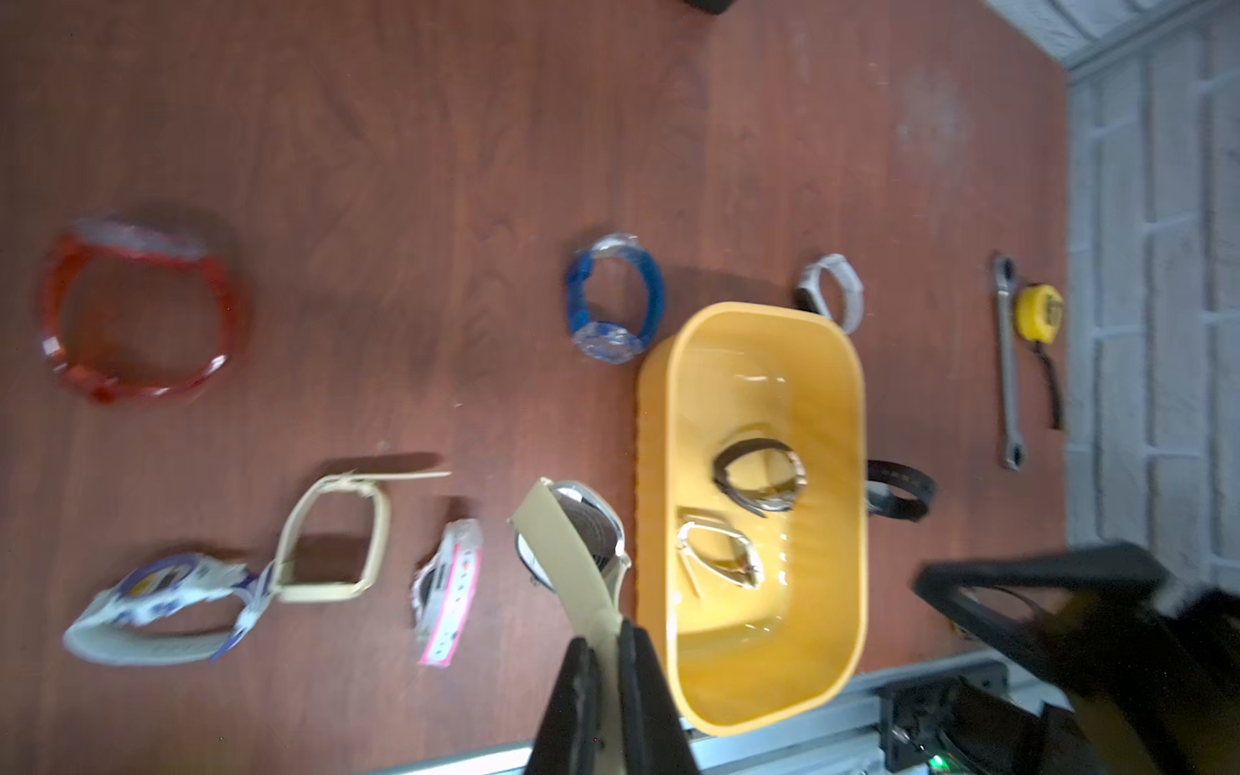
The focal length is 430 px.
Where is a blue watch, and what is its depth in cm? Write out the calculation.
Pixel: (604, 340)
Opposite edges: (615, 234), (615, 363)
Size in pixels = 363 - 234 = 129 px
Real size ~ 8.1 cm
Depth = focal length * real size / size in pixels = 430 * 8.1 / 129 = 27.0 cm
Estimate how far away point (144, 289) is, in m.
0.207
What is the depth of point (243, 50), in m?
0.226
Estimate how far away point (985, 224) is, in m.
0.505
